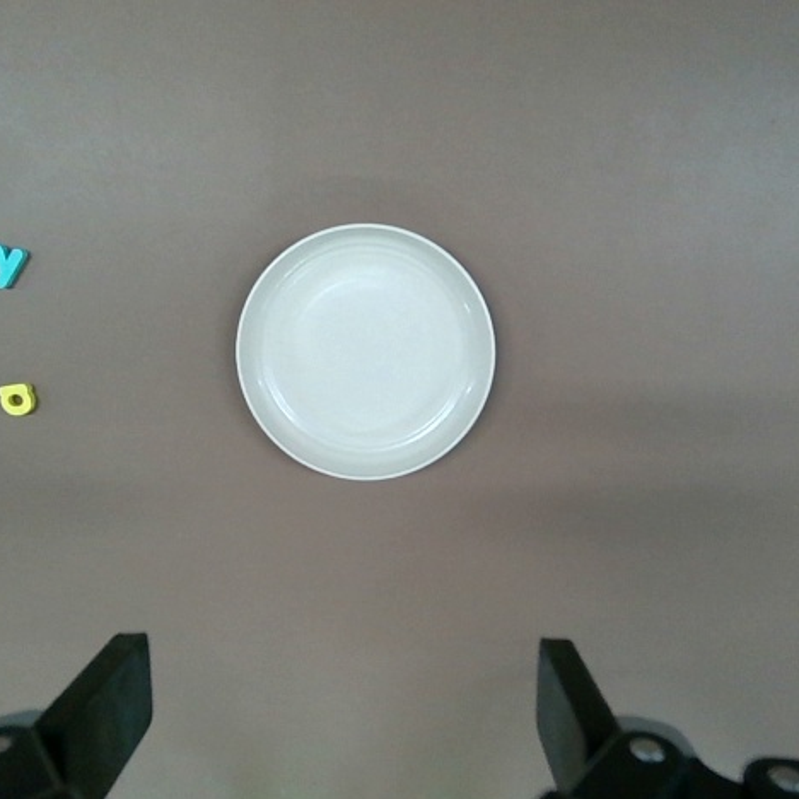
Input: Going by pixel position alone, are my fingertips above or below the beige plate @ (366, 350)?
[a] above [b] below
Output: [b]
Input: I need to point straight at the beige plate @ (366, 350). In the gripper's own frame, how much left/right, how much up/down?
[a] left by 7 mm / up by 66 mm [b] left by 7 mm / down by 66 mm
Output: [a]
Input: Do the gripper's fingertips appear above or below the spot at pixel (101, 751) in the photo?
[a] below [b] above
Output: [b]
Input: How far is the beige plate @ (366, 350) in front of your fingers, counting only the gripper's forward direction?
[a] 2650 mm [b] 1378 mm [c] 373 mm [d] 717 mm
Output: [c]
